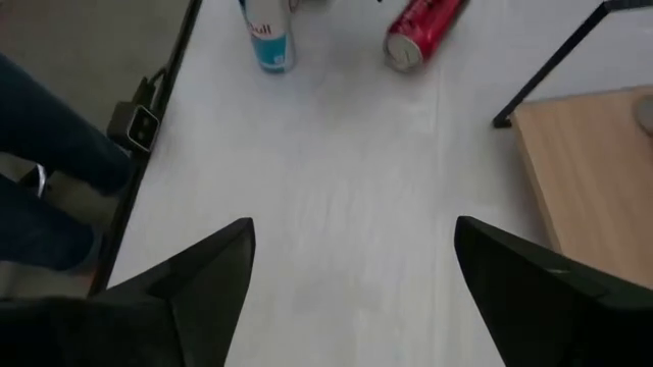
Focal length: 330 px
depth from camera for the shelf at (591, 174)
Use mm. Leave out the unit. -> 339
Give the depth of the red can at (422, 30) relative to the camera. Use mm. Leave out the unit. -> 385
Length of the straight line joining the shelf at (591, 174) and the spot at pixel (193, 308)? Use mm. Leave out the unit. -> 408
